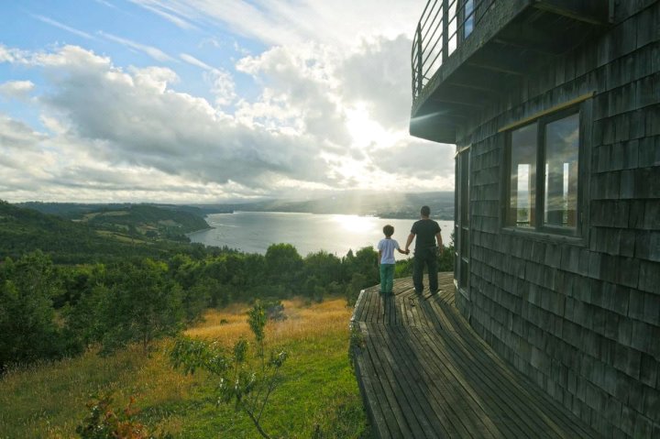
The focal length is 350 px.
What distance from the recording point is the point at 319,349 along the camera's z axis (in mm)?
8695

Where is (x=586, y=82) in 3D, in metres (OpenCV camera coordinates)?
(2.38, -1.27, 3.23)

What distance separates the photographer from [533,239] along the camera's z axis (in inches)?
159

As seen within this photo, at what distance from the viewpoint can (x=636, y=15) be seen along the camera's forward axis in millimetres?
2713

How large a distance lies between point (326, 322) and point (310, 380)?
217 inches

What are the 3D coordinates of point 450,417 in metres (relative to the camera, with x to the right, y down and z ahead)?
(1.09, 1.80, 3.16)

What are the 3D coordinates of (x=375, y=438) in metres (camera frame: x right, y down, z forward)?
(0.40, 1.95, 3.09)

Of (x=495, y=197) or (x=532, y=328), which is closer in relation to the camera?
(x=532, y=328)

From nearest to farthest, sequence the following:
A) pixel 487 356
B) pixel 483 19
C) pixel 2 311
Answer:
pixel 483 19 → pixel 487 356 → pixel 2 311

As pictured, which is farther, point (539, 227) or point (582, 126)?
point (539, 227)

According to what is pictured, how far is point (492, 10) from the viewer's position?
3.45 m

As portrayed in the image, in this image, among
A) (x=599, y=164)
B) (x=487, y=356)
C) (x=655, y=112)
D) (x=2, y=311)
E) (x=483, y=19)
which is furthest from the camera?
(x=2, y=311)

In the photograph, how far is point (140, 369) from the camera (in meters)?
9.52

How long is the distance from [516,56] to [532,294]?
2.73 meters

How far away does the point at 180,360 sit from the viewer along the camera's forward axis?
152 inches

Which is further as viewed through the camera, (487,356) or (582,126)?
(487,356)

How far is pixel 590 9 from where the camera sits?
2.95 meters

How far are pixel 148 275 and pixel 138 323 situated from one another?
1591 millimetres

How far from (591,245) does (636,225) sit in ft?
1.55

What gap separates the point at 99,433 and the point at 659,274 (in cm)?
451

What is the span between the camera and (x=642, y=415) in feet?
8.51

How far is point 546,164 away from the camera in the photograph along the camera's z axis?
12.9 feet

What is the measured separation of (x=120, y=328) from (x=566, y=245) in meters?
12.3
